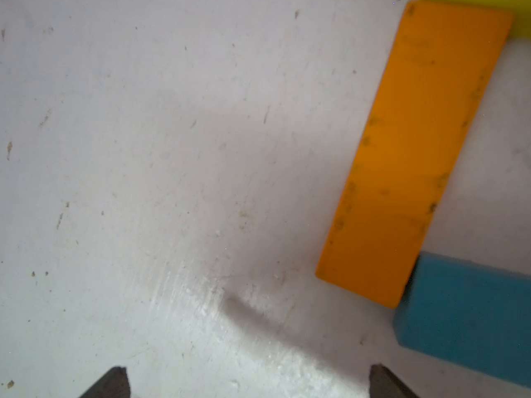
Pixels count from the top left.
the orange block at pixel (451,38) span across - 0.029 m
